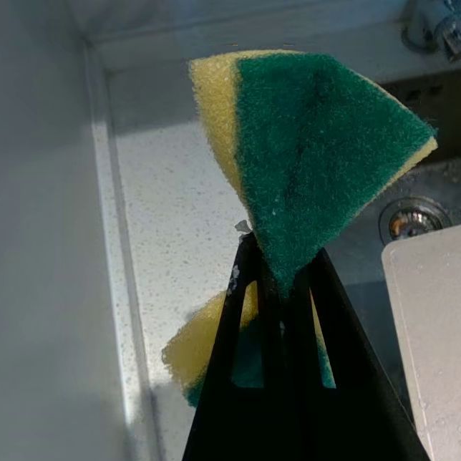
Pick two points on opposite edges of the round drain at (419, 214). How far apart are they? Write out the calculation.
Physical size ~ 10.9 cm
Edges: (379, 224), (442, 209)
Apparent size = sqrt((442 - 379)**2 + (224 - 209)**2) = 65 px
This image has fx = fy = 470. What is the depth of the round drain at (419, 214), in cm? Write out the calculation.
Distance = focal length * physical size / apparent size = 470 * 10.9 / 65 = 78.8 cm
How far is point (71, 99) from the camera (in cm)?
49.3
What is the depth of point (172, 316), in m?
0.471
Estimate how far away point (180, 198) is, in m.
0.529
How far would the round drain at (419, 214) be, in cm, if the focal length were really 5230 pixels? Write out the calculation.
Distance = focal length * physical size / apparent size = 5230 * 10.9 / 65 = 877.0 cm
